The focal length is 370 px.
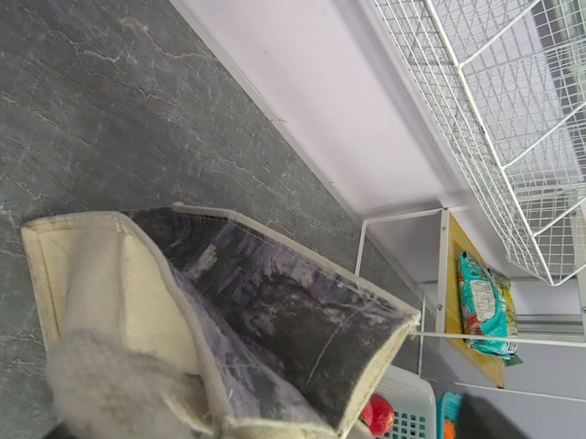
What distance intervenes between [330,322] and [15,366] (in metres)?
0.27

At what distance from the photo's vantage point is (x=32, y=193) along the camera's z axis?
0.33 m

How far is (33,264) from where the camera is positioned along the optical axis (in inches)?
12.49

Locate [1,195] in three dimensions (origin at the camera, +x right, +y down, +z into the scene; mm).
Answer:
(-250, -19, 311)

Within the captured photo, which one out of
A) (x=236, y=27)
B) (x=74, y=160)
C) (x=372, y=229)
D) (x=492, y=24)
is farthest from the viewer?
(x=372, y=229)

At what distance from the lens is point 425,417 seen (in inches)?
24.69

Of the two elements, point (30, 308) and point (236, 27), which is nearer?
point (30, 308)

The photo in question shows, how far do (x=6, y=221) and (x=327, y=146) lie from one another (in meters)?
0.47

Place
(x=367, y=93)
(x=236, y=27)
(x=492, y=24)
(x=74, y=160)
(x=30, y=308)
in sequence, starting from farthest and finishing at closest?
(x=367, y=93), (x=236, y=27), (x=492, y=24), (x=74, y=160), (x=30, y=308)

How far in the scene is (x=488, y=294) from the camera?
612 millimetres

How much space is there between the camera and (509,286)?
2.581 feet

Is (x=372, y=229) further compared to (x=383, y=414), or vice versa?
(x=372, y=229)

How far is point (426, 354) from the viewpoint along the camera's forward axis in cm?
87.5

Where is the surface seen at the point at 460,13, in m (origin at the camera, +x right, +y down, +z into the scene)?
(0.186, -0.215, 0.424)

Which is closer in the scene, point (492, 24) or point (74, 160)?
point (74, 160)

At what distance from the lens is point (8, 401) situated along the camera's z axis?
297 mm

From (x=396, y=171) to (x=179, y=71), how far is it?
0.39m

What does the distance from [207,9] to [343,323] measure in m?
0.45

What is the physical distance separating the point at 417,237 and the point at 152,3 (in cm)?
59.6

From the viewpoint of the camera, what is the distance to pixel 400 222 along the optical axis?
0.74 metres

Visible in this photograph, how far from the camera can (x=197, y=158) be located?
0.47 metres

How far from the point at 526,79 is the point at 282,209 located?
1.143 feet

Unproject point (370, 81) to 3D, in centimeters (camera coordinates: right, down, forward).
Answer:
(10.9, -18.2, 53.2)
